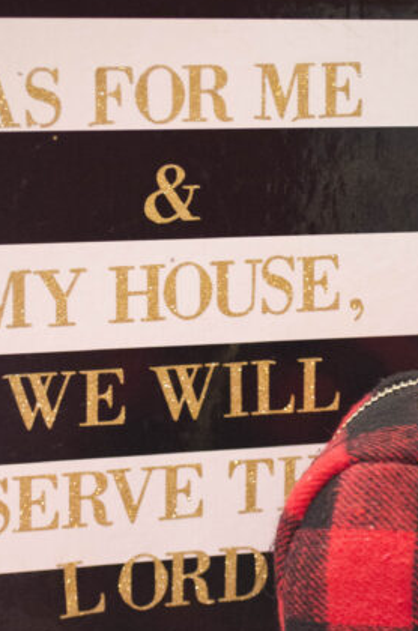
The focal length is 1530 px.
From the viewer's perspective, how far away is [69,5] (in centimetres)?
55

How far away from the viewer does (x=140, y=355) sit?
1.85 ft

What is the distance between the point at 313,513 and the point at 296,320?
4.4 inches

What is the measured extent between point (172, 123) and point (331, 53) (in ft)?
0.22

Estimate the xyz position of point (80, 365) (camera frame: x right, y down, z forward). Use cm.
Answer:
(-5, 2, 56)

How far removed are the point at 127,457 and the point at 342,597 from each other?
0.40 feet

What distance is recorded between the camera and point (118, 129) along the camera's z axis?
0.56 m

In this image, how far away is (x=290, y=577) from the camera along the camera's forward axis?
49 cm

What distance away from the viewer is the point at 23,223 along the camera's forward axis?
1.80 ft

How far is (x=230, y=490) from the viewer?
23.0 inches

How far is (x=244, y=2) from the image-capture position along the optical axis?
57 cm

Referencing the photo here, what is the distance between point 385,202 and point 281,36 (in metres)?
0.07

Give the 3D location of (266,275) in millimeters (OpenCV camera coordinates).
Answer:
(22, -15, 576)

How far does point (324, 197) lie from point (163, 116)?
0.23ft

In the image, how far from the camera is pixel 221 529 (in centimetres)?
58

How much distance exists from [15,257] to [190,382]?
3.1 inches

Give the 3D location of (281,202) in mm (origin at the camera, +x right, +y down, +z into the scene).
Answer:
(27, -43, 576)

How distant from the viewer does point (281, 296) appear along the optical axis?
58 centimetres
